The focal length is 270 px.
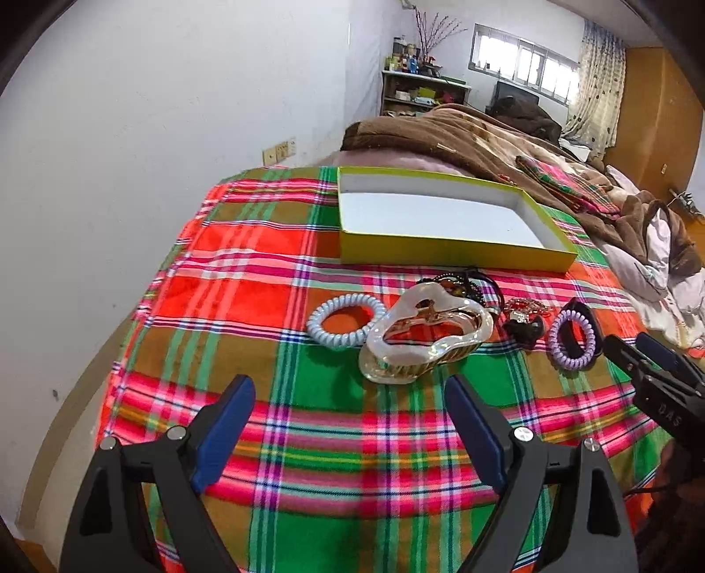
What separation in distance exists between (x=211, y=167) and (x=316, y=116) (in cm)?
74.9

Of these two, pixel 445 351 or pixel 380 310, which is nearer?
pixel 445 351

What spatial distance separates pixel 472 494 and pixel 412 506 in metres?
0.04

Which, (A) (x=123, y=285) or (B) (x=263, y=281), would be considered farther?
(A) (x=123, y=285)

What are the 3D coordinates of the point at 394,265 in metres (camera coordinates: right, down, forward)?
(0.042, -0.034, 0.239)

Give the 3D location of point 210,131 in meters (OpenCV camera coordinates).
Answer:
(-0.477, -0.596, 0.711)

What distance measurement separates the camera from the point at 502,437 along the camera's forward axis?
6.7 cm

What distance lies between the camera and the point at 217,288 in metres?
0.20

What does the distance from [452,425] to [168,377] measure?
0.624 ft

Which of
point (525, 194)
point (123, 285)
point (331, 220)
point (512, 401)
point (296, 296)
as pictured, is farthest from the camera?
point (123, 285)

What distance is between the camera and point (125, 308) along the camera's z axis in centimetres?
66.3

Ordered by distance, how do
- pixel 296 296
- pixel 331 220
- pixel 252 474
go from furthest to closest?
pixel 331 220 → pixel 296 296 → pixel 252 474

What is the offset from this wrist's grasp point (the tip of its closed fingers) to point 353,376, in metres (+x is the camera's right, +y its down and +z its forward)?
(0.004, 0.012, 0.038)

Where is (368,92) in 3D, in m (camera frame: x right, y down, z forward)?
(0.152, -1.595, 1.590)

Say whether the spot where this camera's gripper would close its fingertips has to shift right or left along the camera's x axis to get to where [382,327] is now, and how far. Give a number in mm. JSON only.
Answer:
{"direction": "right", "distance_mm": 21}

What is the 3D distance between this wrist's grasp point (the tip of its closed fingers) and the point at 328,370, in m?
0.04

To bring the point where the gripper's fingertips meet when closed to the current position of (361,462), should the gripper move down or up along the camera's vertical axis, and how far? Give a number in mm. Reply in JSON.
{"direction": "down", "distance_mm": 53}

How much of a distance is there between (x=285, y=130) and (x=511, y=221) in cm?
115.1

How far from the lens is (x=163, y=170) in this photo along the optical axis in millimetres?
622

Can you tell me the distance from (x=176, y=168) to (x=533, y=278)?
952 mm

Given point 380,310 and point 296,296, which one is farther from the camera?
point 296,296

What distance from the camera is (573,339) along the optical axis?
17.9cm

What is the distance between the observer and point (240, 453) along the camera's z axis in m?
0.13

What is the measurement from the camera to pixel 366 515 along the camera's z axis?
110 mm

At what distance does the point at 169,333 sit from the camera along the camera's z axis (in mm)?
175

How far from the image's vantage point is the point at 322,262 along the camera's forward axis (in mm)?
235

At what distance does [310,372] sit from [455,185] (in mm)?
308
